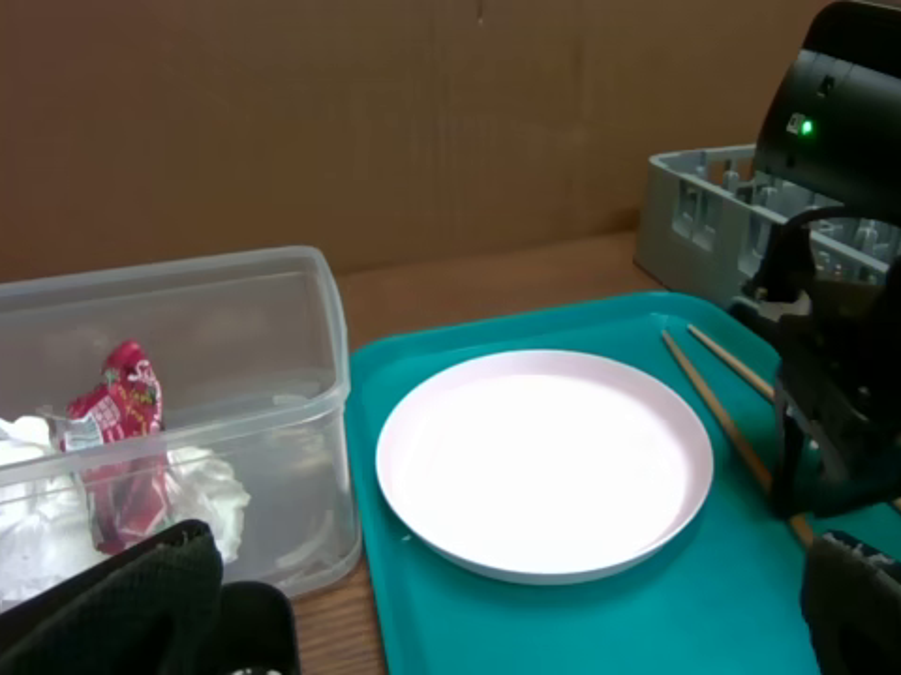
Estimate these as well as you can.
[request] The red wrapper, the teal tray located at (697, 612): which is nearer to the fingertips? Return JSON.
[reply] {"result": "teal tray"}
